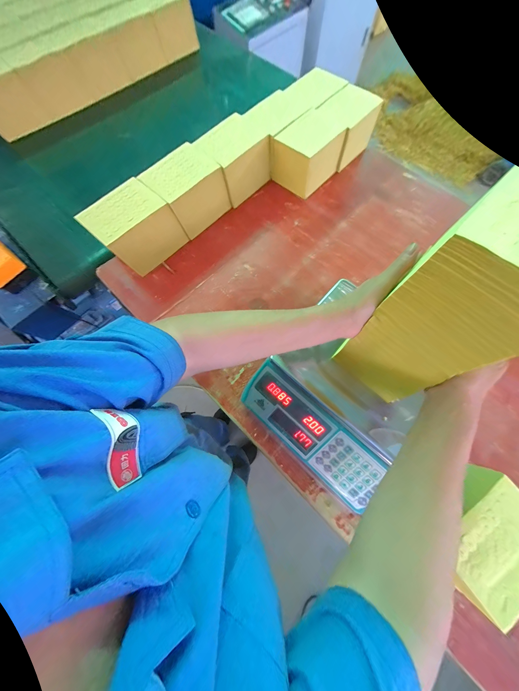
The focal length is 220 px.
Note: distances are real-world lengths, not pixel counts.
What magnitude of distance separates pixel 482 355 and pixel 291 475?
13.77 inches

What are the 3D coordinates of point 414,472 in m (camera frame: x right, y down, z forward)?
(0.176, 0.144, 0.248)

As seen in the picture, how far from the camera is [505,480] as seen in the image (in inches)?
13.28

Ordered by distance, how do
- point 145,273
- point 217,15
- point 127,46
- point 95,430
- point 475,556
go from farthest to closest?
1. point 217,15
2. point 127,46
3. point 145,273
4. point 475,556
5. point 95,430

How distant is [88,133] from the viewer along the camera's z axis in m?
0.69

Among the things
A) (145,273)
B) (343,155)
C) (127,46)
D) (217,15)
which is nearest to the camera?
(145,273)

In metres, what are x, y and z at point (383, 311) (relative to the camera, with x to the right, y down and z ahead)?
(0.152, -0.042, 0.270)

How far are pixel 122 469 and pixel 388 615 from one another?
273 millimetres

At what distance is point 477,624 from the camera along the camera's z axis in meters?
0.35

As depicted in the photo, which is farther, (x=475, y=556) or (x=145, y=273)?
(x=145, y=273)

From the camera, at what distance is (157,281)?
560 mm

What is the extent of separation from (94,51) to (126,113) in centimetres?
17.1

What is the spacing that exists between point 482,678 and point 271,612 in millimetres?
458

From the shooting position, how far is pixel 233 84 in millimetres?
912

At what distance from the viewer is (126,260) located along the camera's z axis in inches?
19.66

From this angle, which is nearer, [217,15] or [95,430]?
[95,430]

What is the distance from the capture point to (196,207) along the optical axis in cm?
53.6

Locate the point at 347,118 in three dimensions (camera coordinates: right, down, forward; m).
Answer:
(0.233, -0.603, 0.581)

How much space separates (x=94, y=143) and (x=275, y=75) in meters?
0.83

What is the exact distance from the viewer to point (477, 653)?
0.34 metres

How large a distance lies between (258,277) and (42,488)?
516 millimetres

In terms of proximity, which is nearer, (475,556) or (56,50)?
(475,556)

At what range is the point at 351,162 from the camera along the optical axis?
69.8 cm
